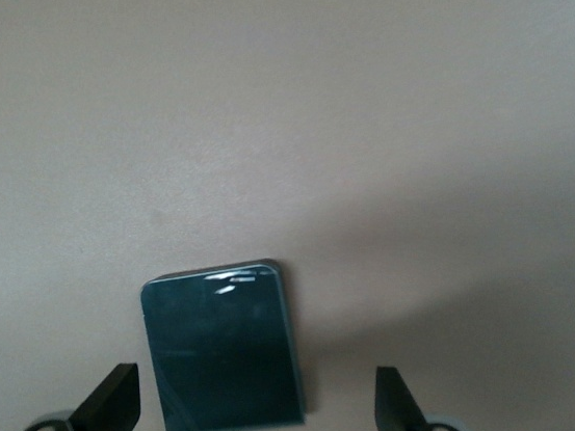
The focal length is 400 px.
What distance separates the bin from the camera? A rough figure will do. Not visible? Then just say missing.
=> missing
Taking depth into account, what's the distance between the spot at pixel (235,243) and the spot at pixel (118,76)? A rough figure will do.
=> 0.11 metres
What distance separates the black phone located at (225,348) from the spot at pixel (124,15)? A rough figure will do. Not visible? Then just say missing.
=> 0.18 metres
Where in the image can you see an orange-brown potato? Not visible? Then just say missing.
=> missing
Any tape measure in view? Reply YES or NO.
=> NO
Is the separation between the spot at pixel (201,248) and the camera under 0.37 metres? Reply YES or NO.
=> YES
